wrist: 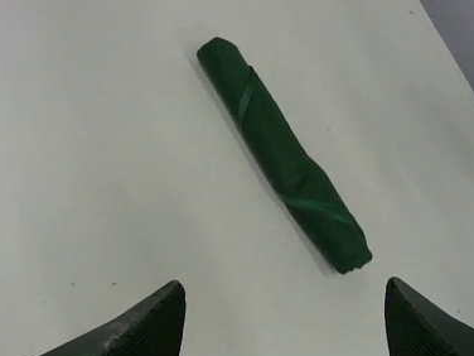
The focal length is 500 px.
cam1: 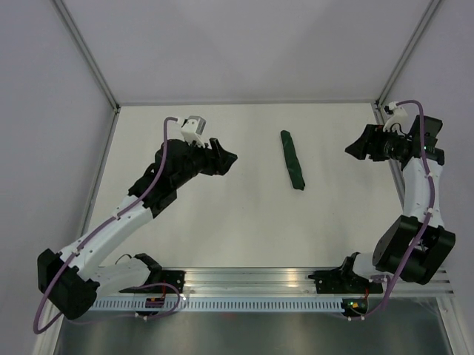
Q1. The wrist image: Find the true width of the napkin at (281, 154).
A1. 4.3 cm

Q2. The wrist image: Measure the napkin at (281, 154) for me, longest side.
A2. 25.6 cm

